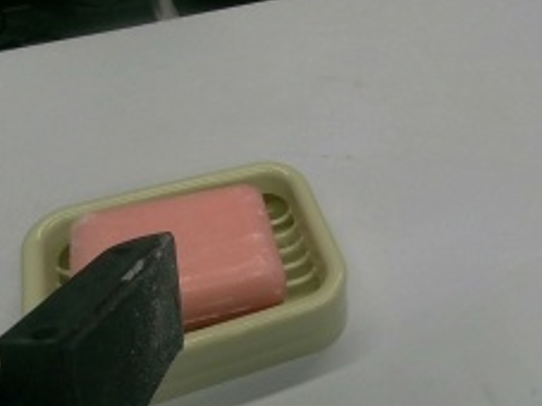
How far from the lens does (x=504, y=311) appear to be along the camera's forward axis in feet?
0.73

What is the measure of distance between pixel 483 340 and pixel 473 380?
20 millimetres

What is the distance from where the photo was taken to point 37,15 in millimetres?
1648

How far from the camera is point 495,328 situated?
21.7cm

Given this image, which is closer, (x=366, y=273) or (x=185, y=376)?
(x=185, y=376)

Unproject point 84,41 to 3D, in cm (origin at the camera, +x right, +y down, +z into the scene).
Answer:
(-12.6, -11.0, 38.1)

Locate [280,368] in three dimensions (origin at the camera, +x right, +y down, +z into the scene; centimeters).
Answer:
(0.4, 6.9, 21.2)

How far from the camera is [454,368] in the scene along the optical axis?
0.21m

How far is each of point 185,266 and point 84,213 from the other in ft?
0.21

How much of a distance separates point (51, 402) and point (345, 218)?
0.684 ft

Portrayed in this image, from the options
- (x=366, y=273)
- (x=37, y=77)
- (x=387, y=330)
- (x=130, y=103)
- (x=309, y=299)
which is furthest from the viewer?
(x=37, y=77)

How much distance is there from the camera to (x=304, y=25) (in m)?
0.39

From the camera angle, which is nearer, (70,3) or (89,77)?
(89,77)

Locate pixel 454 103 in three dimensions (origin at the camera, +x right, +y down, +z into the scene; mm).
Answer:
(116, -63, 320)

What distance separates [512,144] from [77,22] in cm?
157.0

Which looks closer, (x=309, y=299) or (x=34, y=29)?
(x=309, y=299)

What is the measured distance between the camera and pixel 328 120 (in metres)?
0.31

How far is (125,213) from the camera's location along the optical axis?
21.3 centimetres

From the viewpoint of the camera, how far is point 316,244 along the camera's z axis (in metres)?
0.22

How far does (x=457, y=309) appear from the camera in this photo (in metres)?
0.22

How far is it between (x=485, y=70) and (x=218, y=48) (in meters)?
0.18

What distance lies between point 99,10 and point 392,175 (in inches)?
62.21

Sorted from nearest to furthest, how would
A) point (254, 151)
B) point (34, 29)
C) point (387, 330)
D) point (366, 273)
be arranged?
point (387, 330), point (366, 273), point (254, 151), point (34, 29)
